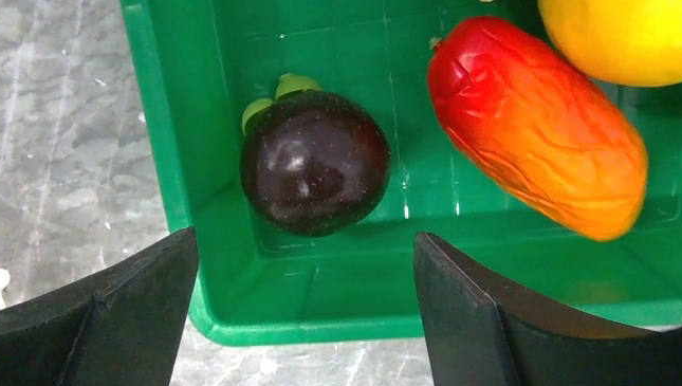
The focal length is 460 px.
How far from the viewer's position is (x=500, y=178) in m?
0.195

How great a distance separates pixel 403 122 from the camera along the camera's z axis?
0.745 ft

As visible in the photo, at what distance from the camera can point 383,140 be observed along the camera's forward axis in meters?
0.187

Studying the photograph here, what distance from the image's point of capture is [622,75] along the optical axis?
0.535 ft

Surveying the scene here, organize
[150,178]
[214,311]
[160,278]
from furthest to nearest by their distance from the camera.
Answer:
[150,178] > [214,311] > [160,278]

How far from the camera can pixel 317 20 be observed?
0.711 ft

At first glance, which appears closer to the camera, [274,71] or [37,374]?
[37,374]

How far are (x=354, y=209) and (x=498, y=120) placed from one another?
65 millimetres

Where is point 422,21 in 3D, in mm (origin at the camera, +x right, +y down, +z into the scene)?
(38, -80, 213)

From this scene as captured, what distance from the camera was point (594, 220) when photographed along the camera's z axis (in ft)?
0.621

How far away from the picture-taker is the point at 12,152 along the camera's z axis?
0.829ft

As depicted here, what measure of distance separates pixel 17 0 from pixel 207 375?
0.775ft

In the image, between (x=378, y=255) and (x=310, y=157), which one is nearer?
(x=310, y=157)

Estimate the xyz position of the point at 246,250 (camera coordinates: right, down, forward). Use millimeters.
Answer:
(-49, 29, 234)

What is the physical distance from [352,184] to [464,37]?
71 millimetres

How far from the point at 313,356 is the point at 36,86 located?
217mm

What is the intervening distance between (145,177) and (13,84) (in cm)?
8.8

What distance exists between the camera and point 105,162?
0.817 feet

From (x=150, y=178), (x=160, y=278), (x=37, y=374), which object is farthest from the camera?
(x=150, y=178)

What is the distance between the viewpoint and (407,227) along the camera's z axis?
0.791 feet

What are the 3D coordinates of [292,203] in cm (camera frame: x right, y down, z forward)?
(-2.0, 0.4, 18.3)

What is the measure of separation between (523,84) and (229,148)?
5.30 inches

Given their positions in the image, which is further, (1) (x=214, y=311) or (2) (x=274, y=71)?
(2) (x=274, y=71)
